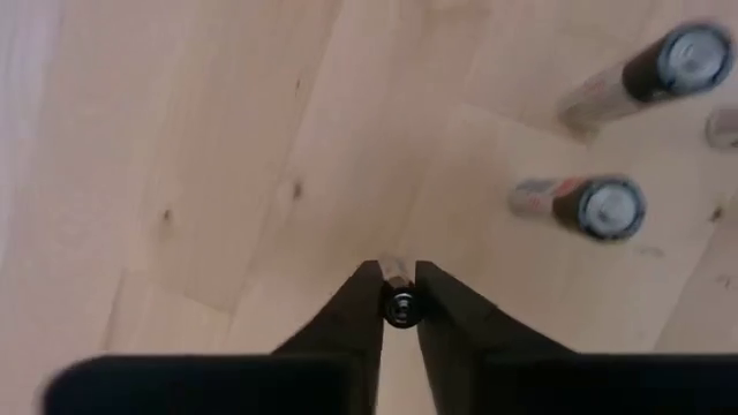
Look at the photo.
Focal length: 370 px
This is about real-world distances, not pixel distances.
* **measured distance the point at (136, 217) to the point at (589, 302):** 16.9cm
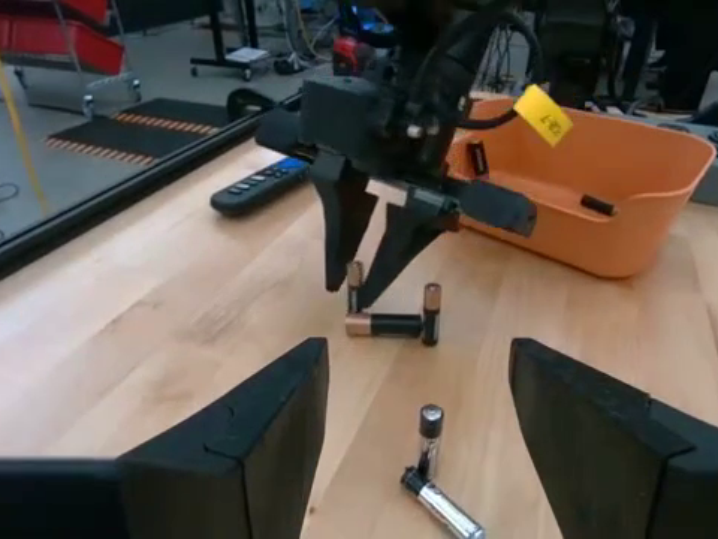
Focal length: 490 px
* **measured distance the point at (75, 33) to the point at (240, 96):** 340.3cm
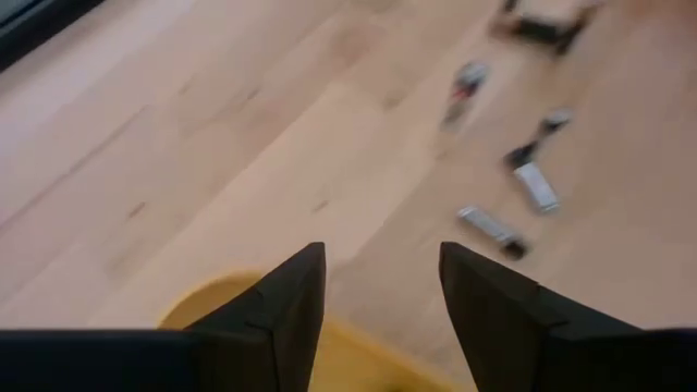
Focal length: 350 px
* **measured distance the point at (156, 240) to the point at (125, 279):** 2.8cm
